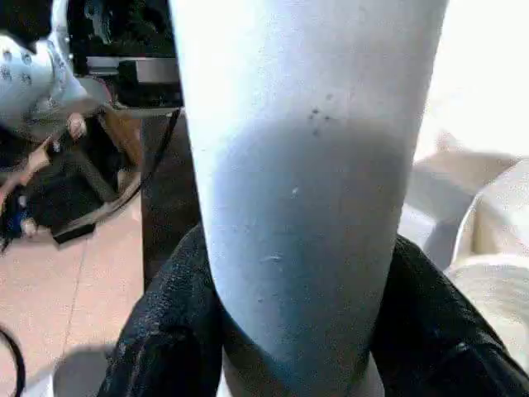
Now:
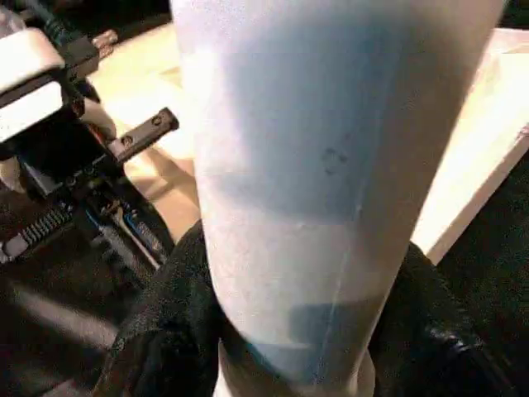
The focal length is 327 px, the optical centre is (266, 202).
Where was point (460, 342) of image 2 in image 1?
on the gripper
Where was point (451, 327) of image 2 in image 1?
on the gripper
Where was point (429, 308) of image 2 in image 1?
on the gripper
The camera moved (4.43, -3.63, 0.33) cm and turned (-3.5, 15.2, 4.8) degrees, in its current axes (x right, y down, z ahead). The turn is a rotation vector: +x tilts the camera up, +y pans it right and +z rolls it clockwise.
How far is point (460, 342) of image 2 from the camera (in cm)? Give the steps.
Same point in image 1: it moves with the camera, so can't triangulate
Estimated depth ≈ 6.1 cm
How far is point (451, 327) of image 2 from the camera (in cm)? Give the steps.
Same point in image 1: it moves with the camera, so can't triangulate
Estimated depth ≈ 6.4 cm
